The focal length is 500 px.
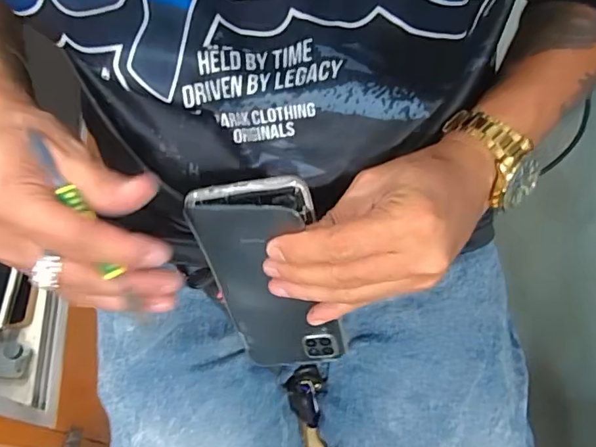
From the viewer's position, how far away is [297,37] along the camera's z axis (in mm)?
275

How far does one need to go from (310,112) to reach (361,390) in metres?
0.22

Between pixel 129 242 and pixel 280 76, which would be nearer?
pixel 129 242

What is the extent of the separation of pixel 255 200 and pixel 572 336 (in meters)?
0.49

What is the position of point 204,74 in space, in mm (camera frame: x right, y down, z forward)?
(-55, -88, 293)

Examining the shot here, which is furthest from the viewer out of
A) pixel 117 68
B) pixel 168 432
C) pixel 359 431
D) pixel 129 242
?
pixel 359 431

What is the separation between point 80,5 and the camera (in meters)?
0.25

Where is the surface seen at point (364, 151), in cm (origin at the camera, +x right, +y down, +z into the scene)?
(4.2, -4.6, 31.6)

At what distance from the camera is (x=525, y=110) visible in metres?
0.31

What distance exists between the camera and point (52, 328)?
25.38 inches

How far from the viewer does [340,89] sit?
30.9cm

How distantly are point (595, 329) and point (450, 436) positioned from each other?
28.2 centimetres

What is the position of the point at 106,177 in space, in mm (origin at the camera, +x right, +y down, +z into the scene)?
(-99, -24, 256)

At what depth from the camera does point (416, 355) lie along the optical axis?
1.235 ft

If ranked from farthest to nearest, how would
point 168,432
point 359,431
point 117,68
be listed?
point 359,431
point 168,432
point 117,68

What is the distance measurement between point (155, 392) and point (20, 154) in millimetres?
196

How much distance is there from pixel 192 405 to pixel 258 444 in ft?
0.19

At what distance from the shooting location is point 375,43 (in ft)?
0.91

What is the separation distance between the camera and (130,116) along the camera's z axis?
12.74 inches

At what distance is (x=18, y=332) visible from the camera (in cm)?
66.4

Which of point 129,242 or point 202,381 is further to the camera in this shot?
point 202,381

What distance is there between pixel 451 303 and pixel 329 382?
12.3 centimetres

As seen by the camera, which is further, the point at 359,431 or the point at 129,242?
the point at 359,431
